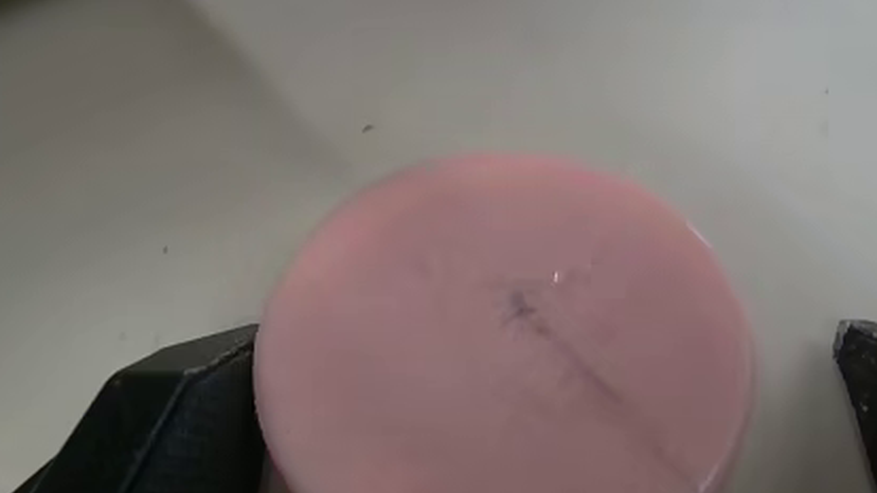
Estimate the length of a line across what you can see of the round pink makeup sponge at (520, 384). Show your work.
Physical size ≈ 5.0 cm
Opposite edges: (292, 267), (719, 486)
Size in the image = √((719 − 292)² + (486 − 267)²) = 480 px
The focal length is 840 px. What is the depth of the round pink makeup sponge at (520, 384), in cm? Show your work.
Distance from the camera = focal length × physical size / size in the image = 840 × 5.0 / 480 = 8.8 cm
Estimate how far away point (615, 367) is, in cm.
8.6
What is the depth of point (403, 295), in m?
0.09
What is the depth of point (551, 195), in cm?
9.7
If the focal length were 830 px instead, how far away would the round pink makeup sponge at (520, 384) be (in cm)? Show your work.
Distance from the camera = focal length × physical size / size in the image = 830 × 5.0 / 480 = 8.6 cm
